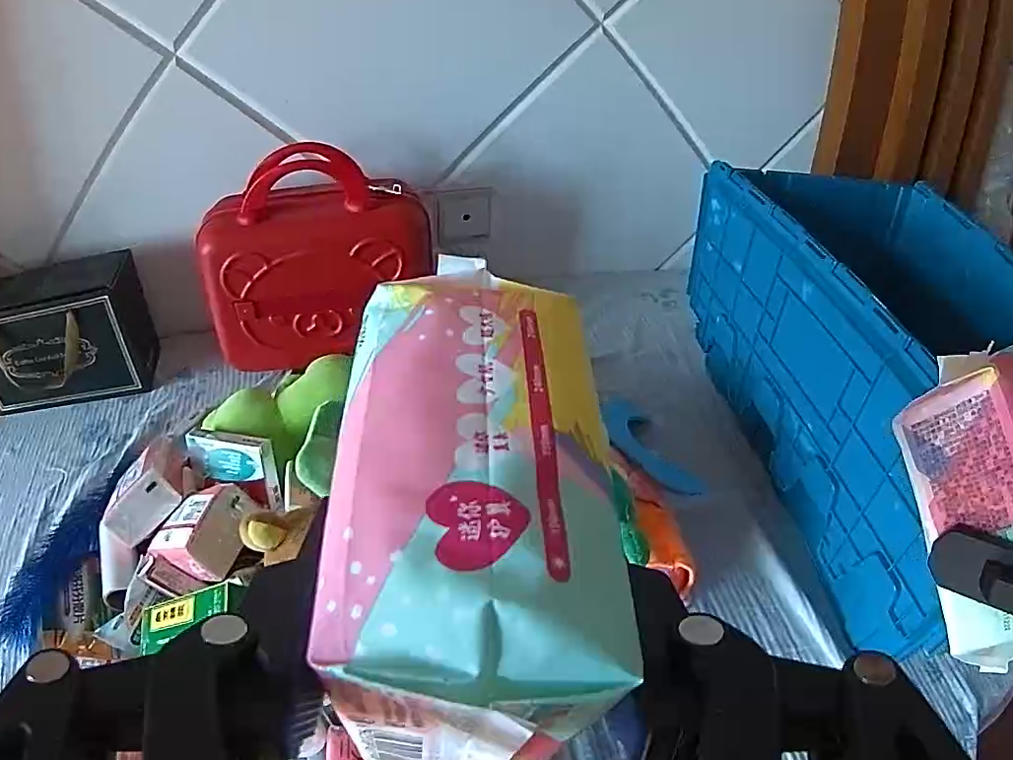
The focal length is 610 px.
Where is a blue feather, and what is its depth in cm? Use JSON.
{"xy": [44, 572], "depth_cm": 51.4}
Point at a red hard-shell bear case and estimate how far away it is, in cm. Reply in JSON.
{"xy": [310, 266], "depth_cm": 71.5}
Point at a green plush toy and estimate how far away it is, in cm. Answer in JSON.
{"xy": [281, 414], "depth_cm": 61.0}
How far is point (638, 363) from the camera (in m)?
0.842
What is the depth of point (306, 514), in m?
0.489
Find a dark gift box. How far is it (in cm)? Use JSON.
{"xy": [64, 335], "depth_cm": 69.8}
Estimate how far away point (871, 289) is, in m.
0.788
